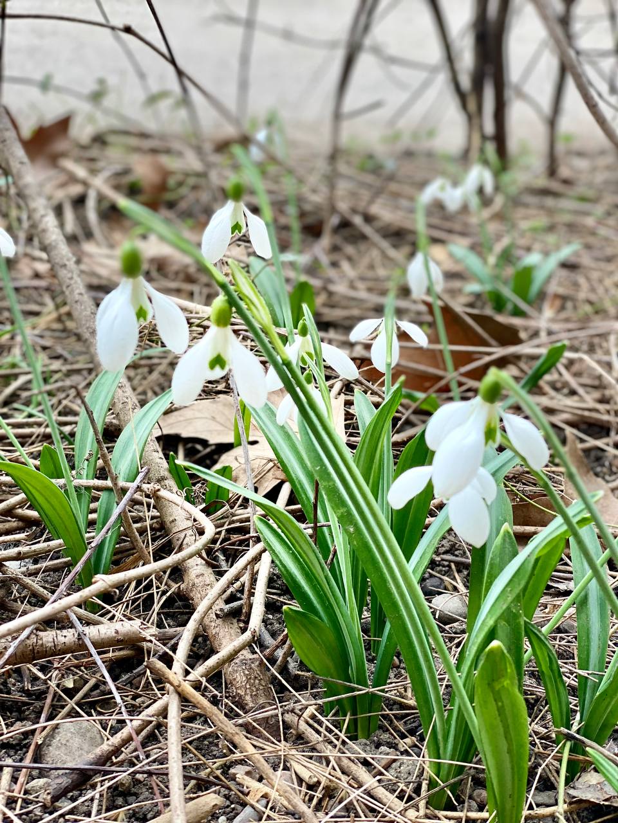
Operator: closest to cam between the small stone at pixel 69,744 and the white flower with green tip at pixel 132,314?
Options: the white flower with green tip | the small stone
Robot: the white flower with green tip
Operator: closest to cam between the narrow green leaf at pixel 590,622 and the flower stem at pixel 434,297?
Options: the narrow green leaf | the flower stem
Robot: the narrow green leaf
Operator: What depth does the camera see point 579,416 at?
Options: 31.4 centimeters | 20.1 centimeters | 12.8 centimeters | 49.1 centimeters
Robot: 49.1 centimeters
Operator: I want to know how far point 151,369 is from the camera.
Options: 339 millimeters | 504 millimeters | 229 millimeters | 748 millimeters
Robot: 504 millimeters
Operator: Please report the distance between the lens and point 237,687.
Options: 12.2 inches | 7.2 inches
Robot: 12.2 inches
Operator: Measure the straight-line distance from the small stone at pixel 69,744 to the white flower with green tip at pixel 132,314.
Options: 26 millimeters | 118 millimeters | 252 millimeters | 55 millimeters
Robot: 118 millimeters
